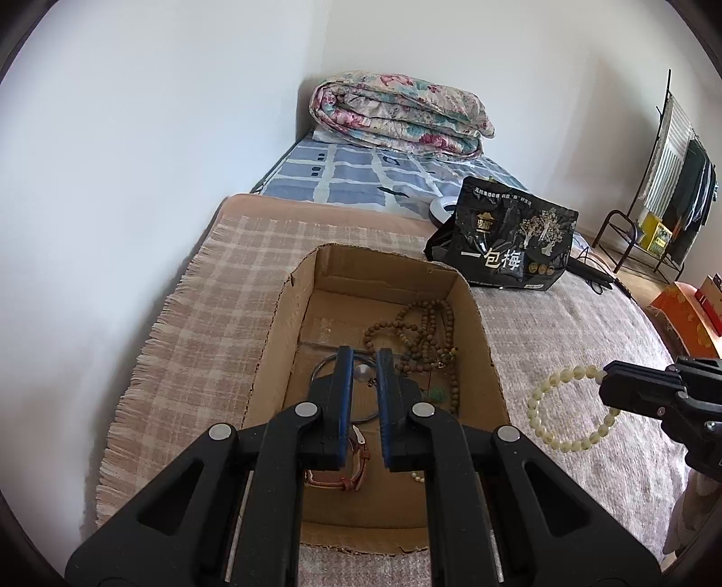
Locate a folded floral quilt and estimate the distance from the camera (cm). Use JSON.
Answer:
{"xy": [397, 118], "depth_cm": 91.7}

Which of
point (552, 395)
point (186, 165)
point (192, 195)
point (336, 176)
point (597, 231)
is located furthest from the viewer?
point (597, 231)

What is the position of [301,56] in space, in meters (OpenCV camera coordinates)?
(-0.206, -0.769, 0.687)

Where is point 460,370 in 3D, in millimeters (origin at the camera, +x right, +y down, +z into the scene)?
(94, 81, 246)

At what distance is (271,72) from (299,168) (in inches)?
11.36

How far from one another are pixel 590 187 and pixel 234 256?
2347 mm

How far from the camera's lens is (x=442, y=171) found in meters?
0.899

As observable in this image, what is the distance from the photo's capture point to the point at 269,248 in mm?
373

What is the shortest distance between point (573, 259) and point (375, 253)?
0.487 m

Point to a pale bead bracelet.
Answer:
[569,407]

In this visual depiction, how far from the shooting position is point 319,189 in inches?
23.38

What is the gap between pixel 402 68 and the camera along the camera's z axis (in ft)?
3.675

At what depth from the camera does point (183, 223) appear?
311 millimetres

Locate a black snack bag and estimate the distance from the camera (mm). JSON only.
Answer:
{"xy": [510, 244], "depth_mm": 350}

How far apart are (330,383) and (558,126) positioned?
203.1 centimetres

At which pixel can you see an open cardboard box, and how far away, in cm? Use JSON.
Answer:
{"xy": [280, 334], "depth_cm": 21.1}

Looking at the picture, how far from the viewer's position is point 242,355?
0.786 feet

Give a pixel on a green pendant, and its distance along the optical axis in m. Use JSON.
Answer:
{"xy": [436, 395], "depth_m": 0.235}

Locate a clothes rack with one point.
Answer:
[668,181]

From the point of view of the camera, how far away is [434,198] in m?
0.588

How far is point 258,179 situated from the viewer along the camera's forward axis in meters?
0.611

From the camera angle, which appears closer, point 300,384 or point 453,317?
point 300,384

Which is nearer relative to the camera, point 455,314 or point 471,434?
point 471,434
